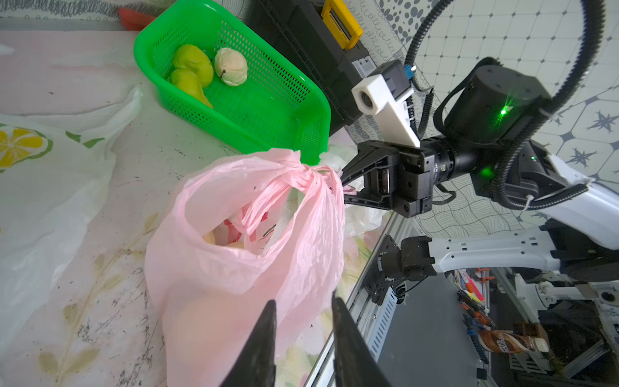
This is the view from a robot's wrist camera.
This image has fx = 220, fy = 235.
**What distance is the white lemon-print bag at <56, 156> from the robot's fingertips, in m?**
Around 0.341 meters.

